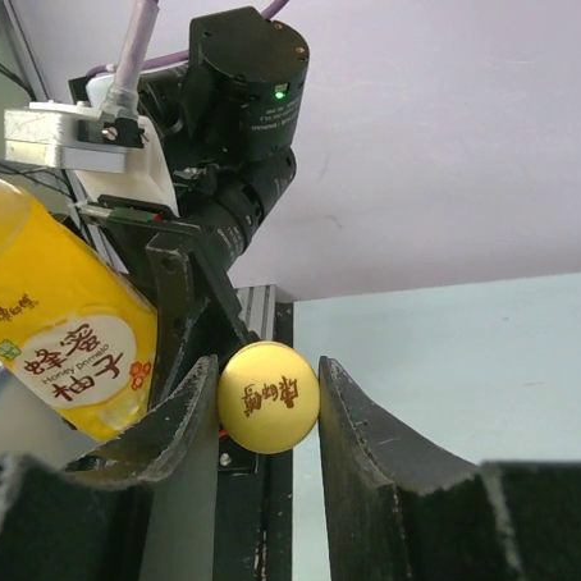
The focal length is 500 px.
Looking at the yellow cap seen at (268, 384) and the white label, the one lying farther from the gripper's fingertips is the white label.
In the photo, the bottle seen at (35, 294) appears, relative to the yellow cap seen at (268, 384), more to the left.
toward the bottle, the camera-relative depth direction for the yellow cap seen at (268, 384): farther
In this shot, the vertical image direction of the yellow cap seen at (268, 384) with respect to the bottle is down.
